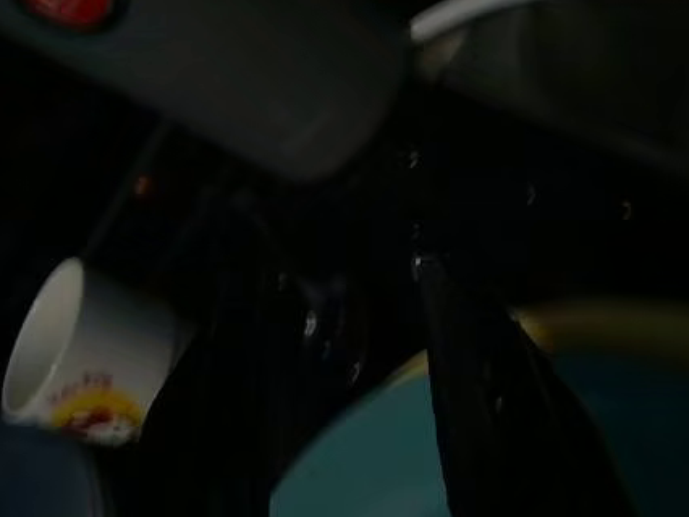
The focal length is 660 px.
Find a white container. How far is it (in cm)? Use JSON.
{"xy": [97, 348], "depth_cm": 30.1}
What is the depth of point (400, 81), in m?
0.309
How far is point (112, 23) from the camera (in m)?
0.241
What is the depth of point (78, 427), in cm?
30.7
